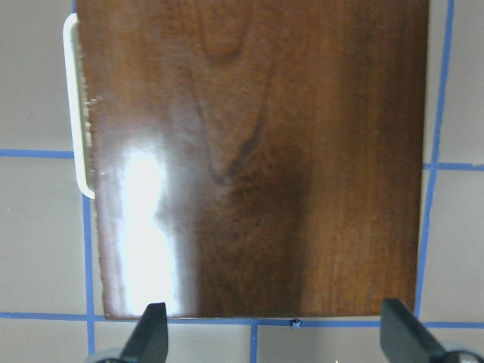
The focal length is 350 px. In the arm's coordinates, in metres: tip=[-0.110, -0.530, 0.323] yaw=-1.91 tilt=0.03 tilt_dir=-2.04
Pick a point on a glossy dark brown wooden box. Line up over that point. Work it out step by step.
Glossy dark brown wooden box: at (258, 128)
Going straight down, the gripper lands at: (255, 236)
Error right in the image ≈ 0.004 m
Error up in the image ≈ 0.086 m
Image right, in the arm's axes = (cos(yaw), sin(yaw)) = (cos(-1.91), sin(-1.91)) = (-0.333, -0.943)
Image up, in the arm's axes = (-sin(yaw), cos(yaw)) = (0.943, -0.333)
Move = error right × image right + error up × image up = 0.004 × (-0.333, -0.943) + 0.086 × (0.943, -0.333) = (0.080, -0.032) m
Target = tip + move = (-0.110, -0.530) + (0.080, -0.032) = (-0.030, -0.562) m
Distance to move = √(0.080² + (-0.032)²) = 0.086 m
Already lined up (within 0.02 m)? 0.086 ≥ 0.02, so no
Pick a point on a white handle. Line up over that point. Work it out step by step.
White handle: at (69, 33)
Going straight down, the gripper lands at: (255, 236)
Error right in the image ≈ -0.155 m
Error up in the image ≈ 0.173 m
Image right, in the arm's axes = (cos(yaw), sin(yaw)) = (cos(-1.91), sin(-1.91)) = (-0.333, -0.943)
Image up, in the arm's axes = (-sin(yaw), cos(yaw)) = (0.943, -0.333)
Move = error right × image right + error up × image up = -0.155 × (-0.333, -0.943) + 0.173 × (0.943, -0.333) = (0.215, 0.089) m
Target = tip + move = (-0.110, -0.530) + (0.215, 0.089) = (0.105, -0.441) m
Distance to move = √(0.215² + 0.089²) = 0.233 m
Already lined up (within 0.02 m)? 0.233 ≥ 0.02, so no
